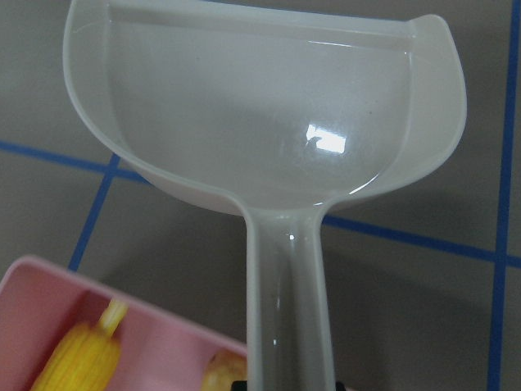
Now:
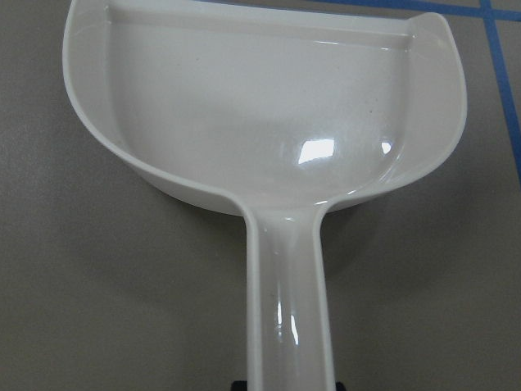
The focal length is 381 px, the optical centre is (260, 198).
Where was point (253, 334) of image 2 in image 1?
moved
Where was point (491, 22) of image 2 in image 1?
out of view
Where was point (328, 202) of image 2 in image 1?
moved
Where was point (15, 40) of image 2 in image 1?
out of view
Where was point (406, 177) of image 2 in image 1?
moved
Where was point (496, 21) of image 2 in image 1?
out of view
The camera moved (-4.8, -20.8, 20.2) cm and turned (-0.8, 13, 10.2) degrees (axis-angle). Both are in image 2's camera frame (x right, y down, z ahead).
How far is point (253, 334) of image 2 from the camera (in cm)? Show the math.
In image 1: it moved, so can't triangulate
Estimated depth ≈ 14.0 cm
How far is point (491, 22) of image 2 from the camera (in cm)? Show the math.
In image 1: out of view, so can't triangulate
Estimated depth ≈ 31.0 cm
